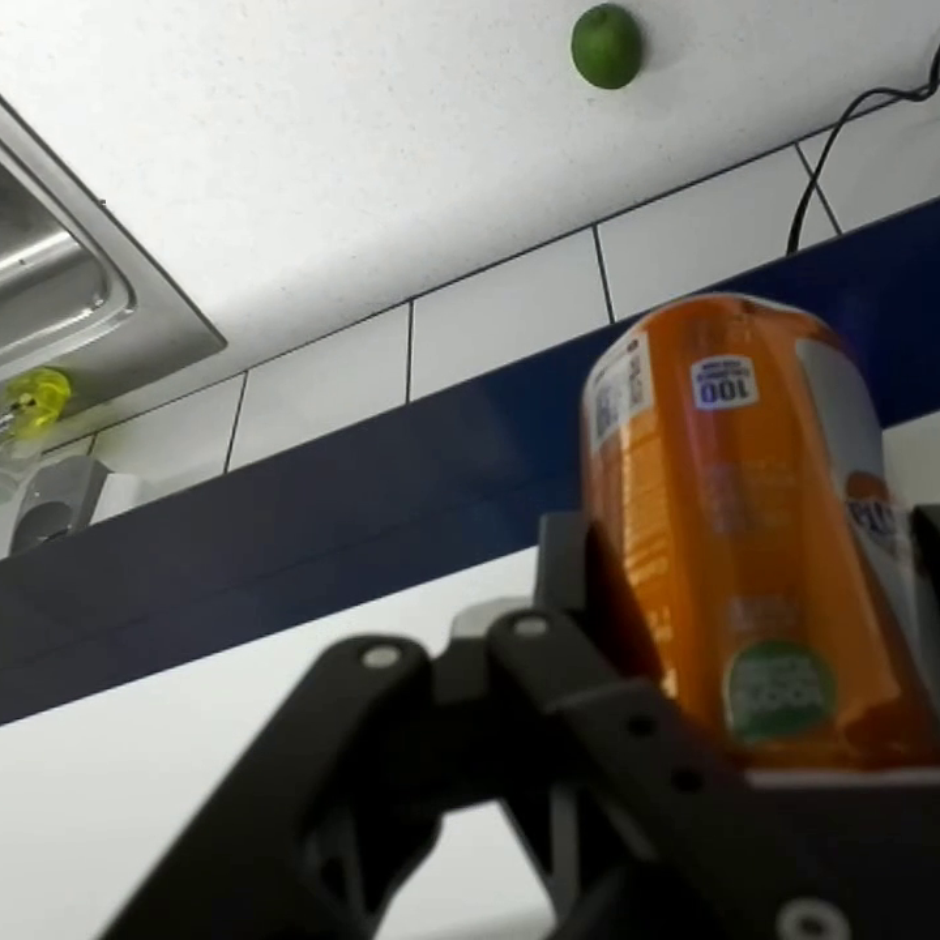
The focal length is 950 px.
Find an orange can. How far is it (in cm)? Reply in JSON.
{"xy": [772, 598], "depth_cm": 13.2}
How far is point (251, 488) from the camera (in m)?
0.306
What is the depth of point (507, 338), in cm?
87.9
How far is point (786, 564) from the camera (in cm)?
13.5
